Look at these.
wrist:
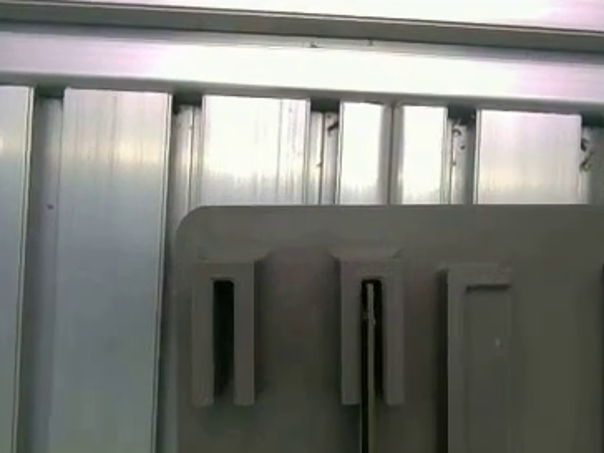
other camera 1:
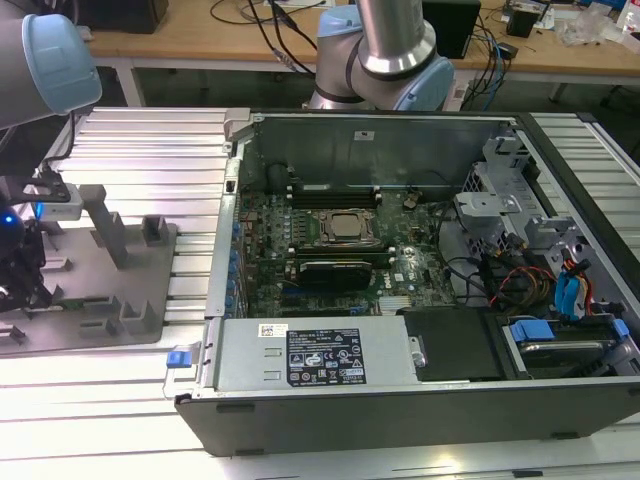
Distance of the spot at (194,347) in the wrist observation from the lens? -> 6.3 in
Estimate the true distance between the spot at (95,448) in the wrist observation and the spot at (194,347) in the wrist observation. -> 2.2 in
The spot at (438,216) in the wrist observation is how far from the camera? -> 7.2 in
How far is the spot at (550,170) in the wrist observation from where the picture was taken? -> 7.5 in
